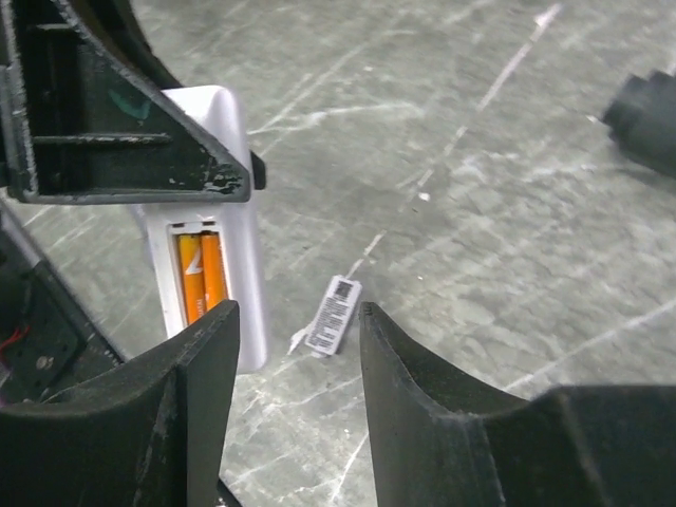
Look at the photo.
Q: Would the gripper still be short of the orange battery at pixel (x=214, y=274) after advancing 0.03 meters in the direction it points? True or false?
A: True
Q: What lateral offset separates the orange battery at pixel (x=214, y=274) from the gripper's fingertips, in m?
A: 0.039 to the left
